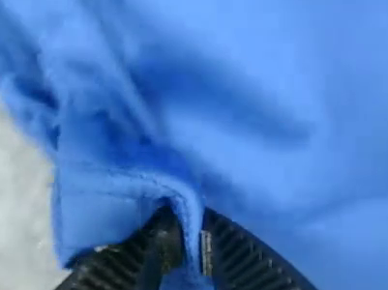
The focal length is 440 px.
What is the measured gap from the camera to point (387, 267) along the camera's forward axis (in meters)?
0.13

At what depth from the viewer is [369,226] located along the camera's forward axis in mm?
129

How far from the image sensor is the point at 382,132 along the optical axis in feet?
0.40

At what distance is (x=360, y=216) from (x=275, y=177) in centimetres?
2.8

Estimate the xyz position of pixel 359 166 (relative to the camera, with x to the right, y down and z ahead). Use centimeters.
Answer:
(4.8, 0.6, 12.5)

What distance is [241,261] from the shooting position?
0.10m

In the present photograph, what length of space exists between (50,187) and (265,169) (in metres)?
0.08

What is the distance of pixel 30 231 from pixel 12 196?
1.6 centimetres

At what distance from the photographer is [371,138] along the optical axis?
0.398 feet

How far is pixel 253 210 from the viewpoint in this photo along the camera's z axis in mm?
133

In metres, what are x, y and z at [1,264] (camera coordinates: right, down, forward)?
(-0.077, 0.048, 0.178)

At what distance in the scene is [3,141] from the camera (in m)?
0.15

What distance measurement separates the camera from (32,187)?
158 millimetres

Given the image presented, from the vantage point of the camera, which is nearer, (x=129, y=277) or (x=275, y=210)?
(x=129, y=277)

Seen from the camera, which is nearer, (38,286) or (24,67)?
(24,67)

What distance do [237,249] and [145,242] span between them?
0.079 feet

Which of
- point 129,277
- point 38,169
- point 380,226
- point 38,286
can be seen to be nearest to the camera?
point 129,277
